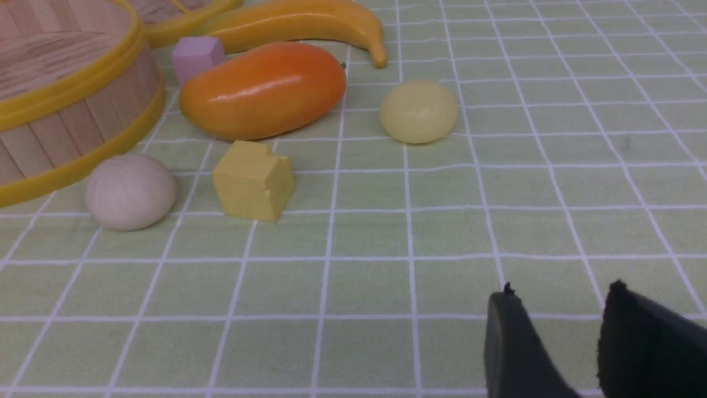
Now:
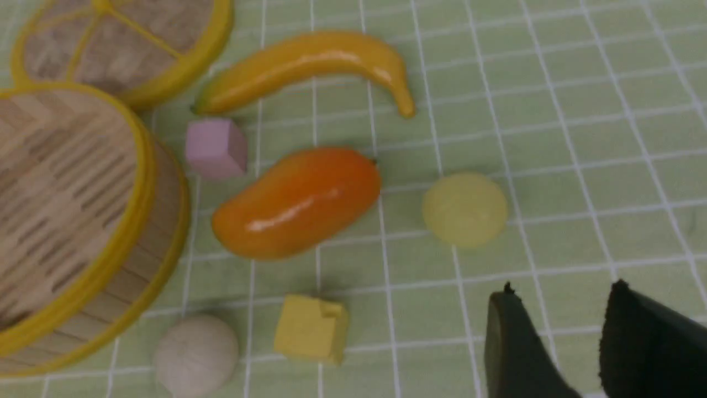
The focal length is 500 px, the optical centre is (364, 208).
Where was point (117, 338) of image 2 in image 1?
[53, 192]
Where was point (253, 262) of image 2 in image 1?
[210, 145]
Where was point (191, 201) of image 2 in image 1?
[164, 104]
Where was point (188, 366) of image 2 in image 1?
[121, 183]
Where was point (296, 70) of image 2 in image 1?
[287, 24]
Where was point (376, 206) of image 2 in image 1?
[338, 118]
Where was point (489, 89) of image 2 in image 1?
[454, 56]
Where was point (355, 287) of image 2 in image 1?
[305, 168]
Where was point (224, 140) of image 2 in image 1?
[209, 48]
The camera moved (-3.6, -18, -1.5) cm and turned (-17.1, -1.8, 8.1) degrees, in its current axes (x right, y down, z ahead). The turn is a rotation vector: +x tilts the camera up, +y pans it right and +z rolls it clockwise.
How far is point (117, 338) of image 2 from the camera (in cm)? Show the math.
In image 1: (53, 192)
Lens distortion: small
Without the rotation = (53, 192) rotated by (17.1, 1.8, -8.1) degrees = (52, 84)
Parallax in y = 84 − 338 = -254 px
Pixels from centre = 84 − 208 = -124 px
Depth = (focal length × move down − pixels from centre × move ahead) ÷ parallax = (500 × (-18) − (-124) × (-1.5)) ÷ (-254) = (-9000 − 186) ÷ (-254) = -9186 ÷ (-254) = 36.2 cm
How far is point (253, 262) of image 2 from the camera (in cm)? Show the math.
In image 1: (210, 145)
Lens distortion: small
Without the rotation = (210, 145) rotated by (17.1, 1.8, -8.1) degrees = (197, 8)
Parallax in y = 8 − 262 = -254 px
Pixels from centre = 8 − 208 = -200 px
Depth = (focal length × move down − pixels from centre × move ahead) ÷ parallax = (500 × (-18) − (-200) × (-1.5)) ÷ (-254) = (-9000 − 300) ÷ (-254) = -9300 ÷ (-254) = 36.6 cm
